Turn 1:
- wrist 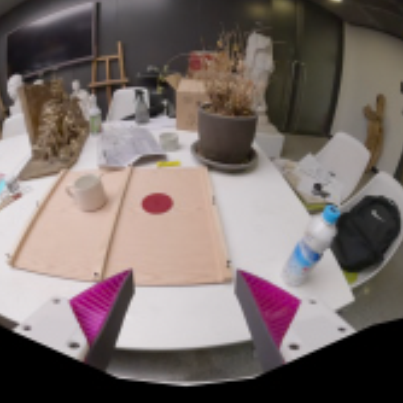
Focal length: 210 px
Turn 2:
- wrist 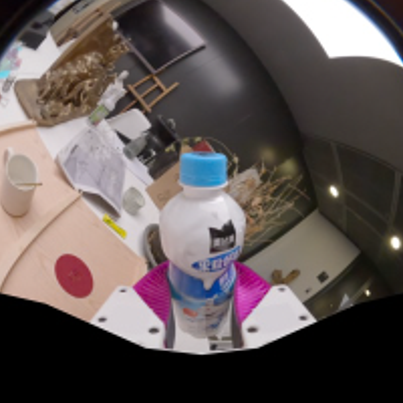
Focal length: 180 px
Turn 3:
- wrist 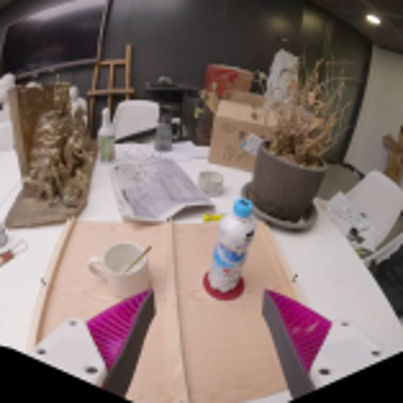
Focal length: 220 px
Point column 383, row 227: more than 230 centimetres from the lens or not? nope
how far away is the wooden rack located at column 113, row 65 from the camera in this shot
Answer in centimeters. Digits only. 193
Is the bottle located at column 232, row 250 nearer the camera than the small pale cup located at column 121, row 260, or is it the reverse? bottle
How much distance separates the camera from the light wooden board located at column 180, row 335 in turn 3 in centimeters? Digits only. 35
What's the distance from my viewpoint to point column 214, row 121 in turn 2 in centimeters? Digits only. 231
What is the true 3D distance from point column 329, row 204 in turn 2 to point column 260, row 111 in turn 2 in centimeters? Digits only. 245
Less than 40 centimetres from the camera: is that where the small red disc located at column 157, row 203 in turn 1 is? nope
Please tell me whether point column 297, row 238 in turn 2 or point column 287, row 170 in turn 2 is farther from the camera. point column 297, row 238 in turn 2
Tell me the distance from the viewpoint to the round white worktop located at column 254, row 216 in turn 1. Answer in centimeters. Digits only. 59
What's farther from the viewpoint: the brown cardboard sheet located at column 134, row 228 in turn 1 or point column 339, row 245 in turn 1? point column 339, row 245 in turn 1
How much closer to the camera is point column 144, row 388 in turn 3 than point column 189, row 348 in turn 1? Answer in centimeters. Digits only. 6
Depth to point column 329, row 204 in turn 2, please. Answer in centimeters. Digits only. 304
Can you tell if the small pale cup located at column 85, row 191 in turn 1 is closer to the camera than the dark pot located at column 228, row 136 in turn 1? yep
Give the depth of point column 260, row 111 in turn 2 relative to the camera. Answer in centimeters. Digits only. 234
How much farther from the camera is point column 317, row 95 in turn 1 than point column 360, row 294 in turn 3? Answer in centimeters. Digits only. 245
